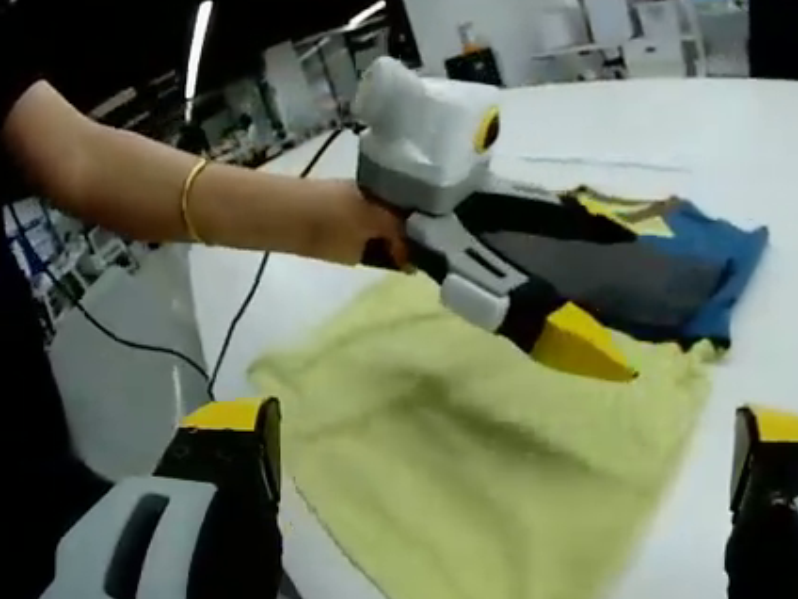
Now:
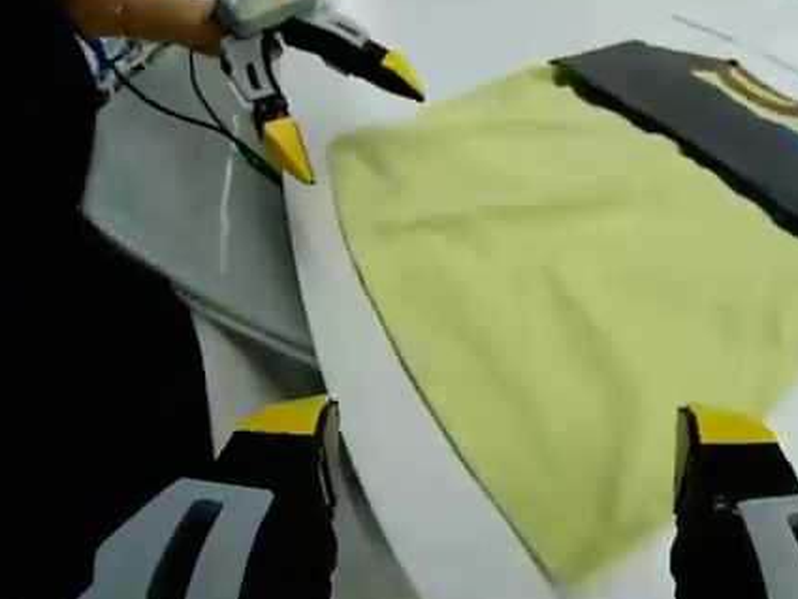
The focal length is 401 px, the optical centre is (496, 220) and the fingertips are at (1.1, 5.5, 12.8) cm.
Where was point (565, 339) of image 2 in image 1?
[462, 505]
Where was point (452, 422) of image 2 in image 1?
[389, 588]
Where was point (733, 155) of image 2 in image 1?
[585, 289]
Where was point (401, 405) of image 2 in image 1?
[345, 580]
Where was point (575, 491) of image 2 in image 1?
out of view
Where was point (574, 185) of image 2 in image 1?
[450, 366]
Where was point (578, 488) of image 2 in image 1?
out of view
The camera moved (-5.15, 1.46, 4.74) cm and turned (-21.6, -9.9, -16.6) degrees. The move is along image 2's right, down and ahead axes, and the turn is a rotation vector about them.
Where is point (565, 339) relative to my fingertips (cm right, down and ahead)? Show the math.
In image 1: (462, 505)
Lens distortion: too large to triangulate
Depth by eye ≈ 18.6 cm
Right of the camera ≈ 3.3 cm
Down from the camera ≈ 5.8 cm
Offset = (right, down, depth) − fingertips = (3.3, 5.8, 18.6) − (1.1, 5.5, 12.8) = (2.2, 0.3, 5.8) cm
Between the fingers? no
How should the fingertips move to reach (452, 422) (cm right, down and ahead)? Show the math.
In image 1: (389, 588)
Lens distortion: too large to triangulate
Depth by eye ≈ 16.5 cm
Right of the camera ≈ -2.0 cm
Down from the camera ≈ 9.2 cm
Offset = (right, down, depth) − fingertips = (-2.0, 9.2, 16.5) − (1.1, 5.5, 12.8) = (-3.1, 3.7, 3.7) cm
Between the fingers? no
